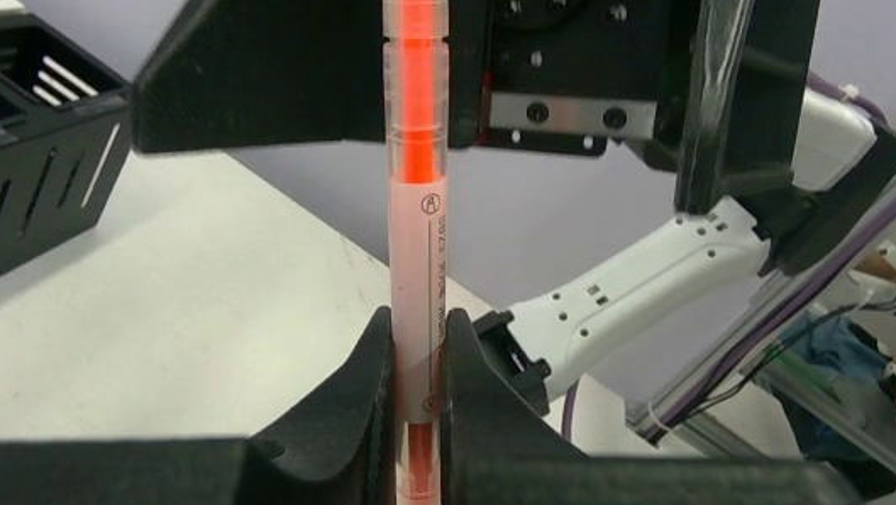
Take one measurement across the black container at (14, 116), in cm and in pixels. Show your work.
Real size ~ 17.4 cm
Opposite edges: (16, 16), (16, 265)
Apparent size = 265 - 16 = 249 px
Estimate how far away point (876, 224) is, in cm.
64.5
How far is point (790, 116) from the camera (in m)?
0.144
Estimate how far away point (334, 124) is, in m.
0.175
